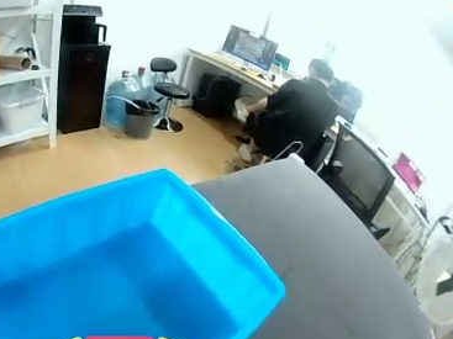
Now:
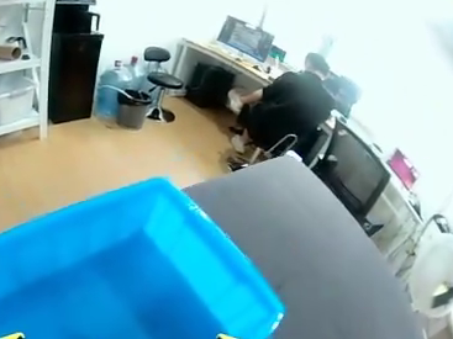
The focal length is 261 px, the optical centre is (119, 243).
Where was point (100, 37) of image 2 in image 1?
[107, 48]
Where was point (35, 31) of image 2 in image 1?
[43, 42]
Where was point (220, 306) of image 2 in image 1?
[224, 291]
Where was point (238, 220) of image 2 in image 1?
[242, 215]
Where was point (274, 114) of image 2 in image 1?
[279, 121]
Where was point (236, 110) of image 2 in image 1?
[242, 119]
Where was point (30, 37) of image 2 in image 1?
[39, 48]
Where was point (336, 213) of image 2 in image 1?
[339, 212]
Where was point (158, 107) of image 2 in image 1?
[166, 117]
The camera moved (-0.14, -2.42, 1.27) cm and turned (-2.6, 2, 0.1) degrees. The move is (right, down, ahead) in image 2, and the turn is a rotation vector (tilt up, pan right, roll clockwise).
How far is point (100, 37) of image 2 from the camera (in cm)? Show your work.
Same point in image 1: (107, 48)
Lens distortion: too large to triangulate
Depth ≈ 128.9 cm
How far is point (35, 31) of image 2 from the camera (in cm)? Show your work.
Same point in image 1: (43, 42)
Lens distortion: too large to triangulate
Depth ≈ 115.3 cm
